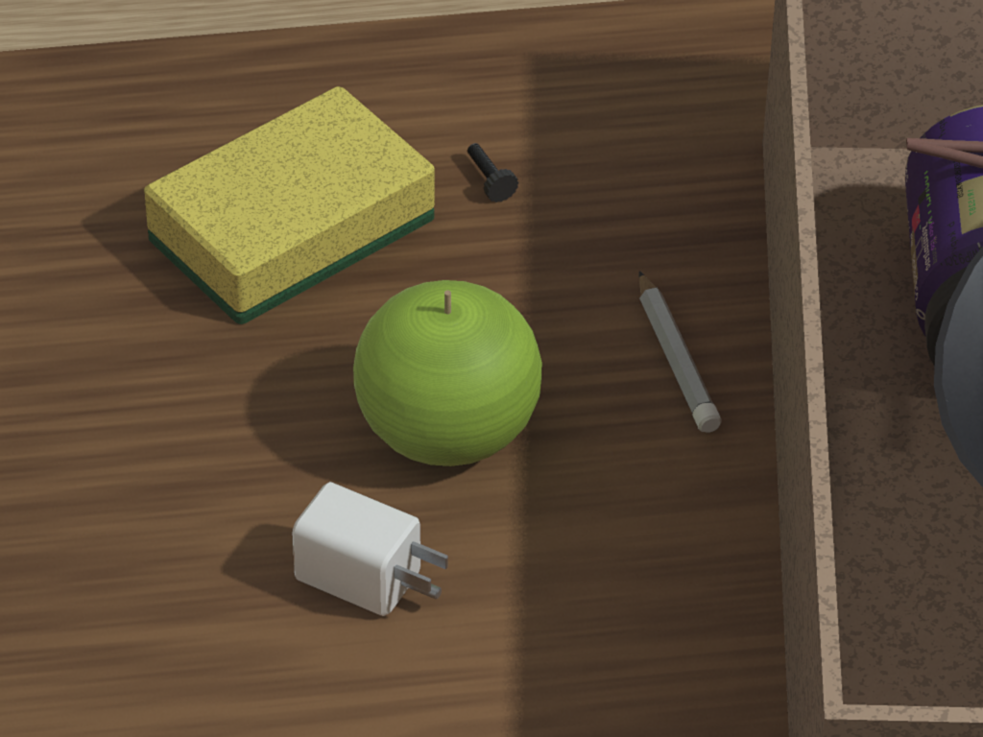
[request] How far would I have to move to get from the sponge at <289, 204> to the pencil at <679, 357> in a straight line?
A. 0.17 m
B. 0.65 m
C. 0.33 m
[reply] A. 0.17 m
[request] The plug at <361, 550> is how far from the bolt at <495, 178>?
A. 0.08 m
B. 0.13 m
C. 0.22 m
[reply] C. 0.22 m
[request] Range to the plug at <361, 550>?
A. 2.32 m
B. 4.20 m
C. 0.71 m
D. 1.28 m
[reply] D. 1.28 m
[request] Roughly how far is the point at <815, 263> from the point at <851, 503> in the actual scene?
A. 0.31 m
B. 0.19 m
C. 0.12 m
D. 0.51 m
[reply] C. 0.12 m
